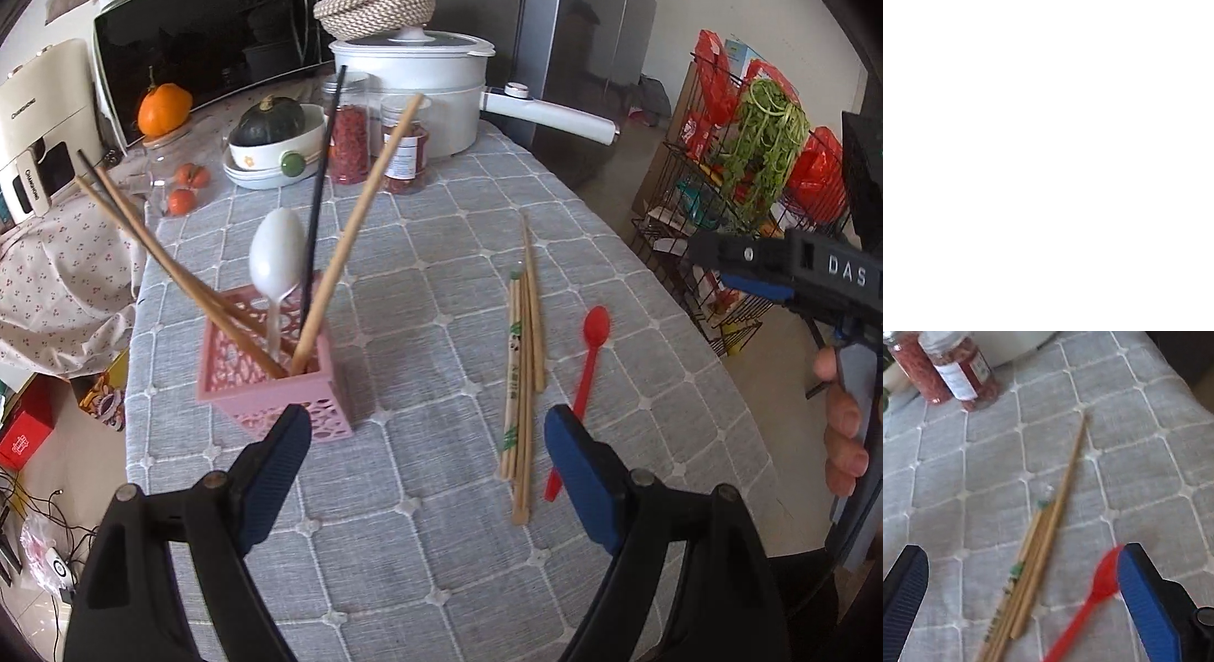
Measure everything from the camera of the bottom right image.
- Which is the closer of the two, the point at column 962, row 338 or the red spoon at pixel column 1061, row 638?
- The red spoon at pixel column 1061, row 638
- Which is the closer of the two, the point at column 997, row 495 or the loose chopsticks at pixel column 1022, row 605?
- The loose chopsticks at pixel column 1022, row 605
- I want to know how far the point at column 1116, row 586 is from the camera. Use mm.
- 255mm
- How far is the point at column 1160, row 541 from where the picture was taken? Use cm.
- 26.9cm
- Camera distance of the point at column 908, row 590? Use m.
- 0.095m
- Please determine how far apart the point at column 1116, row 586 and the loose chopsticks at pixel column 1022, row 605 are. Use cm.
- 7.9cm
